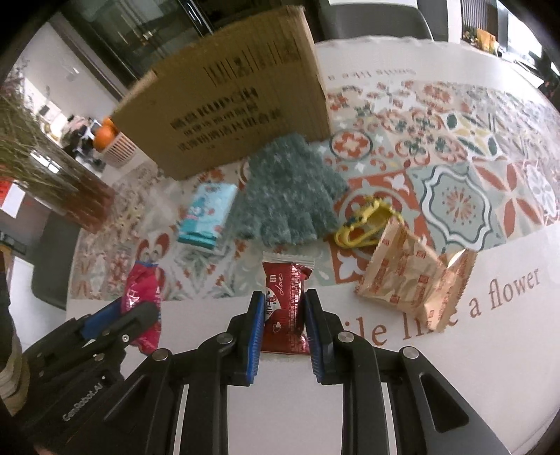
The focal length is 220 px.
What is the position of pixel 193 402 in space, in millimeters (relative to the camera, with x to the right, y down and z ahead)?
(-25, 45, 43)

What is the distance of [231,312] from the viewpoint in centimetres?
19.1

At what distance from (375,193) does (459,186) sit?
9.9 centimetres

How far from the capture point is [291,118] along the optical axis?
0.201 m

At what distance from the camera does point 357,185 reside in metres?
0.199

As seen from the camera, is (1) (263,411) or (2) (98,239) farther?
(2) (98,239)

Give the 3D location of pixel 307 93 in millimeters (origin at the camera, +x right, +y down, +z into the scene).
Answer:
(23, -141, 170)

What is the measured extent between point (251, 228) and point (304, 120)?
0.133 metres

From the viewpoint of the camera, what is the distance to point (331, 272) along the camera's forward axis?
0.582 ft

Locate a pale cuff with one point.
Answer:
(12, 378)

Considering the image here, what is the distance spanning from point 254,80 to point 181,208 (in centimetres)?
18.9

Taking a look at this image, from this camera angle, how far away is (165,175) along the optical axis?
1.041 feet

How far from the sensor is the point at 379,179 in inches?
7.65

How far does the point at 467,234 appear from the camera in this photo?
14.6 cm

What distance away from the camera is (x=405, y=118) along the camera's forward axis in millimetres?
213

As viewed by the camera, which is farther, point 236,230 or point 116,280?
point 116,280

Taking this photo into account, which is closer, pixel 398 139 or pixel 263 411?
pixel 263 411

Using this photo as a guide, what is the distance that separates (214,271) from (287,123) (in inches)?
6.91
